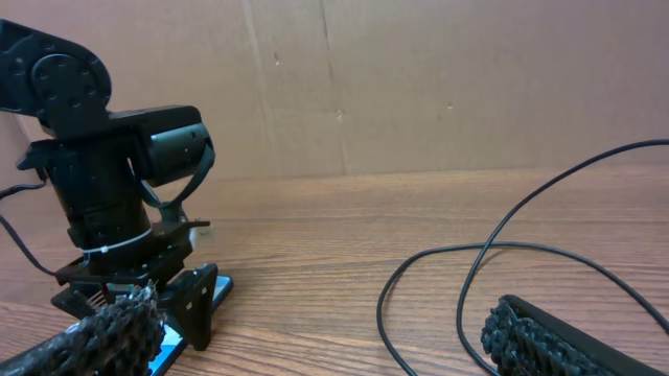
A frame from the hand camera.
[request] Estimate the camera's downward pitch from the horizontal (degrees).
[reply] 25 degrees
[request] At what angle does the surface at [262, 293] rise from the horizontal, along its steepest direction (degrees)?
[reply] 0 degrees
